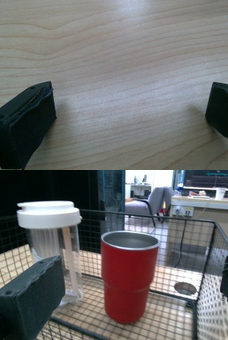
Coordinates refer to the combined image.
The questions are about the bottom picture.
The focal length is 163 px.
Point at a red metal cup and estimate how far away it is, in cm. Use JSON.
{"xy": [129, 273], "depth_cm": 21.1}
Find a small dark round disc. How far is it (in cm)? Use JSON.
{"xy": [185, 288], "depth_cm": 36.3}
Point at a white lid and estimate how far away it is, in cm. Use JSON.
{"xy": [50, 217], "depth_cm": 21.1}
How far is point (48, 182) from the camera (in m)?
1.306
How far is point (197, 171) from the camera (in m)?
1.623
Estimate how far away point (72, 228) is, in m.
0.243
